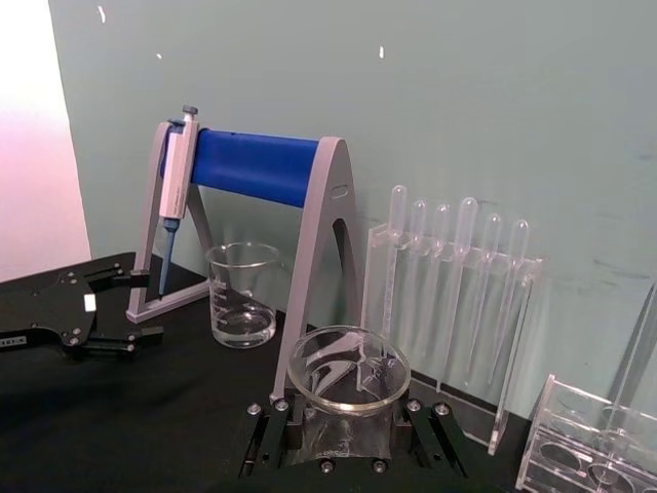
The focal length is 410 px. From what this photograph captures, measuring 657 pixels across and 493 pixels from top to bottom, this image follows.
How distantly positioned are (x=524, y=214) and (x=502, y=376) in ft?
0.564

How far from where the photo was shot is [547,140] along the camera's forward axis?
34.5 centimetres

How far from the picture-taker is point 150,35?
0.650 meters

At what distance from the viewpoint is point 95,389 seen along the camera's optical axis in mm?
428

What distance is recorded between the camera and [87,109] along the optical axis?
837 millimetres

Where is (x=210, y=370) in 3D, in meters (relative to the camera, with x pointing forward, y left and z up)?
(0.467, 0.133, -0.143)

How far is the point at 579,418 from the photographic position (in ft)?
1.209

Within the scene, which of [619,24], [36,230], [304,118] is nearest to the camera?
[619,24]

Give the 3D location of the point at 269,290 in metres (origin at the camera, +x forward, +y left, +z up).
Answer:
(0.513, 0.072, -0.055)

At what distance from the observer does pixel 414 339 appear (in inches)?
18.63

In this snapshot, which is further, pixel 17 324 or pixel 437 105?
pixel 437 105

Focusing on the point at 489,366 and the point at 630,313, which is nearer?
the point at 630,313

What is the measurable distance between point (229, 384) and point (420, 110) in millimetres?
356

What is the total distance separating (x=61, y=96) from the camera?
2.841 feet

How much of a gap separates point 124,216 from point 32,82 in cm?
32.4

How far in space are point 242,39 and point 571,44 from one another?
39.0cm

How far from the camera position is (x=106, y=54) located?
0.742m

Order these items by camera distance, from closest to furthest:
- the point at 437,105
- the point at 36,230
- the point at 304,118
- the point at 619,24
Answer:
the point at 619,24
the point at 437,105
the point at 304,118
the point at 36,230

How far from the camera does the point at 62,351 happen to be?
32.3cm

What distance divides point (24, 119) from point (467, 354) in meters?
0.948

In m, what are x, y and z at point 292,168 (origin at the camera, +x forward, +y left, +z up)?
(0.408, 0.034, 0.079)

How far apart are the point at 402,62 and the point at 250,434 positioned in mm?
387

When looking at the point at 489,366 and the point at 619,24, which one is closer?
the point at 619,24
